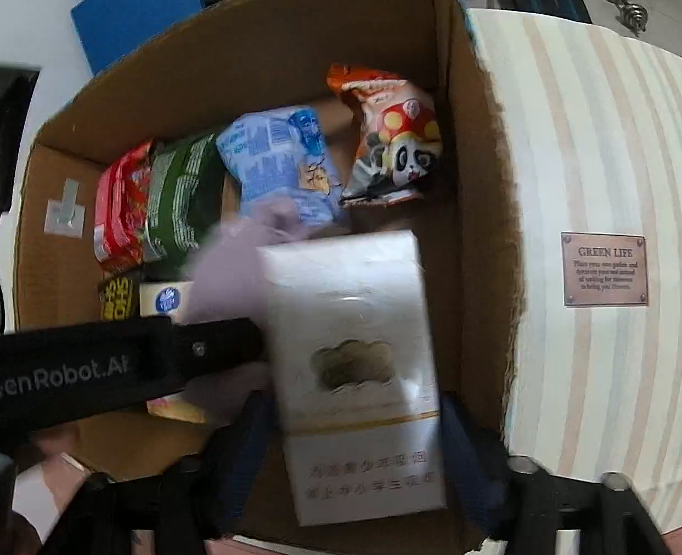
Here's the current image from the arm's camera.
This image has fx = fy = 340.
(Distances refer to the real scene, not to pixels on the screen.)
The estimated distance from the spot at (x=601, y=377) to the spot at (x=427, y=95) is 8.3 inches.
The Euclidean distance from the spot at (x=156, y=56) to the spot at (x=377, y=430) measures 9.2 inches.
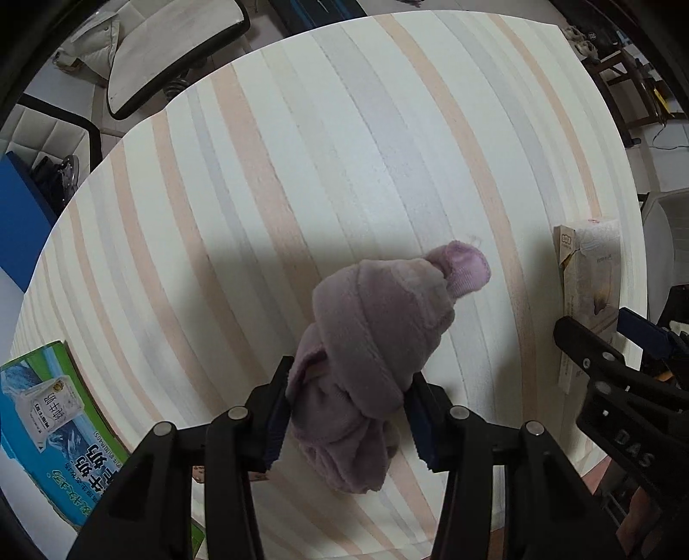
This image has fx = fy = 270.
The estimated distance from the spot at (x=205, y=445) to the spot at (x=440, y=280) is 3.7 inches.
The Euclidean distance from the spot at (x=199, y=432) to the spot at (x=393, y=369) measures 2.7 inches.
